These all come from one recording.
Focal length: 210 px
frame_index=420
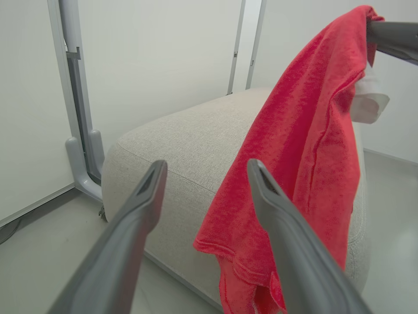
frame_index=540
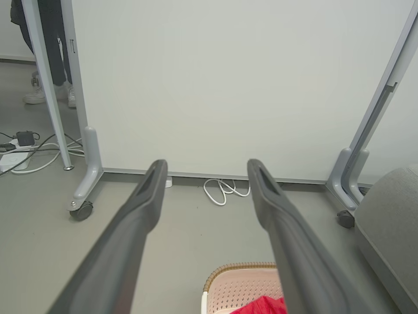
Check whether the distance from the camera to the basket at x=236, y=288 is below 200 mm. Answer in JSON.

{"answer": false}

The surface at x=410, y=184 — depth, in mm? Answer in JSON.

{"answer_mm": 497}

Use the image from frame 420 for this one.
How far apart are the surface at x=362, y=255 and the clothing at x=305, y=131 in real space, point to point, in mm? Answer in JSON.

{"answer_mm": 236}

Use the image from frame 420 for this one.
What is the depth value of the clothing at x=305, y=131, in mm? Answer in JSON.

{"answer_mm": 189}

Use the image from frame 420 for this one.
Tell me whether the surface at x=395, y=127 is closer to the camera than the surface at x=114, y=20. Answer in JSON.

{"answer": false}

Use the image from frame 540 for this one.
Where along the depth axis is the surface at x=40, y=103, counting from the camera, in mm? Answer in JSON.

{"answer_mm": 1508}

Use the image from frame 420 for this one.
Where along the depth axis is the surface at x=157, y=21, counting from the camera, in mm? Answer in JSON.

{"answer_mm": 779}

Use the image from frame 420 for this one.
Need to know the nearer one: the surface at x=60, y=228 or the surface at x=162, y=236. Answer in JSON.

{"answer": "surface at x=162, y=236"}

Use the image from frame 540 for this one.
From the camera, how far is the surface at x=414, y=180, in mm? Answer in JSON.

{"answer_mm": 494}

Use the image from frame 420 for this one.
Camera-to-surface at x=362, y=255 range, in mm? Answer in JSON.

{"answer_mm": 296}

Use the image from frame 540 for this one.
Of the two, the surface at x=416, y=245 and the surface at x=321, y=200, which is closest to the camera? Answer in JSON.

{"answer": "surface at x=416, y=245"}

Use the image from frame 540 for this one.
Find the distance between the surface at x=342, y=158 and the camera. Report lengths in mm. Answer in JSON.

{"answer_mm": 834}

